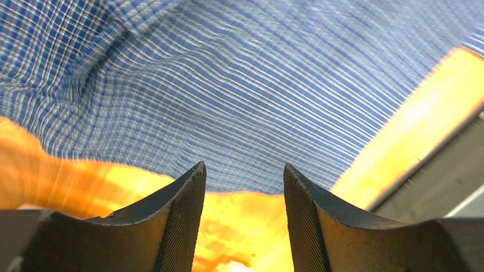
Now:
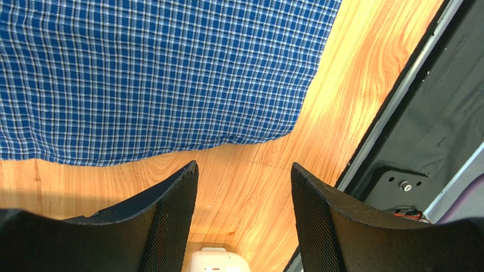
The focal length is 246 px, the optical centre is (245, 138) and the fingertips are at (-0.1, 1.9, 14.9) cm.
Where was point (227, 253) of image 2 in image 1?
[245, 267]
